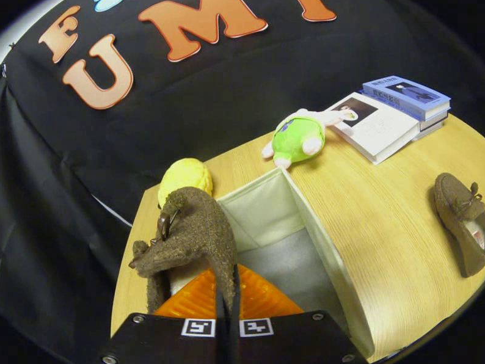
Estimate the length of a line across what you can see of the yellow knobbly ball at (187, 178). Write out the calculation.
Physical span ≈ 13.8 cm
Opposite edges: (159, 186), (210, 173)
Span in the image = √((210 − 159)² + (186 − 173)²) = 53 px
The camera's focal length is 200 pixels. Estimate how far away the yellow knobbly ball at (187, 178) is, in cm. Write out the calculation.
Distance from the camera = focal length × physical span ÷ span in the image = 200 × 13.8 ÷ 53 = 52.1 cm
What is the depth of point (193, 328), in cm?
6.0
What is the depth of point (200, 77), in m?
0.574
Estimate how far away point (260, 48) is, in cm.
50.9
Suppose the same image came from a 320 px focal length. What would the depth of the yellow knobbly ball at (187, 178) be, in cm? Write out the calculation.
Distance from the camera = focal length × physical span ÷ span in the image = 320 × 13.8 ÷ 53 = 83.3 cm
